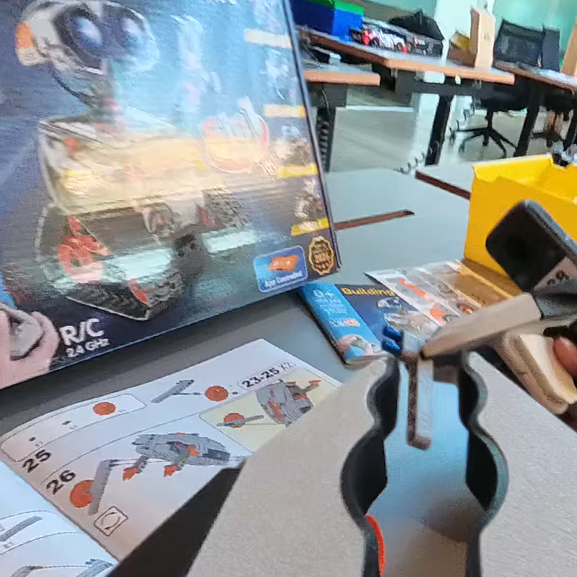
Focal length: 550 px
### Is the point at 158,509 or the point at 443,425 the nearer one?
the point at 158,509

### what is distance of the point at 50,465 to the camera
0.296 meters

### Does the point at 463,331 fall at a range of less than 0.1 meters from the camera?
no

